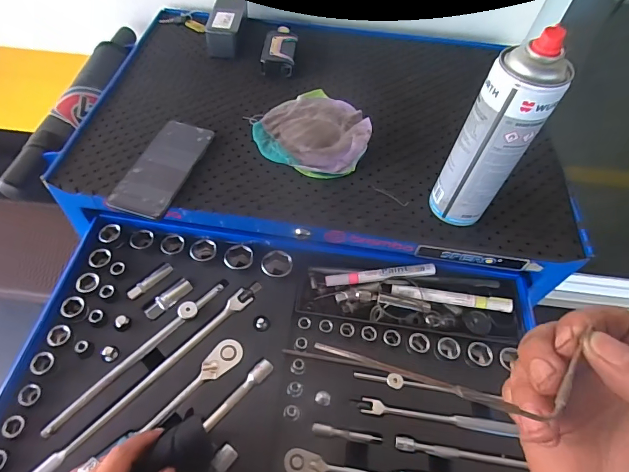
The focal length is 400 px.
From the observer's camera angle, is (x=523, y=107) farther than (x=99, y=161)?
No

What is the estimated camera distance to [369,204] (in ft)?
1.69

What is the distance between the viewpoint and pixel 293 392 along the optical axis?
45.0 centimetres

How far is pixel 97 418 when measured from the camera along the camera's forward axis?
1.376ft

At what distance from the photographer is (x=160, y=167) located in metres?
0.51

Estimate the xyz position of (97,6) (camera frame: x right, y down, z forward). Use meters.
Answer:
(-0.733, -0.774, 1.302)

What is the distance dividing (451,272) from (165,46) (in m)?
0.59

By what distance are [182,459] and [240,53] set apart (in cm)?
62.1

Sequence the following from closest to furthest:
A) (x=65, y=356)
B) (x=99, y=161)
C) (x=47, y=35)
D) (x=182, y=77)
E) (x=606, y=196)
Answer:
(x=65, y=356)
(x=99, y=161)
(x=182, y=77)
(x=47, y=35)
(x=606, y=196)

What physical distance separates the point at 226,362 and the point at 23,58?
153.1 cm

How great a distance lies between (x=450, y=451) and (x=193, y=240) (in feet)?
1.28

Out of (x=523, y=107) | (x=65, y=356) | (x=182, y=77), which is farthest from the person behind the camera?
(x=182, y=77)

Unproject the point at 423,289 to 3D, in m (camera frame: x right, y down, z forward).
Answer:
(0.137, 0.068, 0.524)

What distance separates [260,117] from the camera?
582 millimetres

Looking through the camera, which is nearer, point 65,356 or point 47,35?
point 65,356

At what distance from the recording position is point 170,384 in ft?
1.46

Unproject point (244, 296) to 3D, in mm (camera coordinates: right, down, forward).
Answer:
(-92, 78, 515)

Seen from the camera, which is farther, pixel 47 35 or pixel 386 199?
pixel 47 35

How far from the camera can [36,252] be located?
1.08 m

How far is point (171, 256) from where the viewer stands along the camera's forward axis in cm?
53.4

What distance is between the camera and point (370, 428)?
44.2 centimetres

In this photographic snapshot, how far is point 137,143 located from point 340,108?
29.8cm

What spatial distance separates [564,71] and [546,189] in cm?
22.3
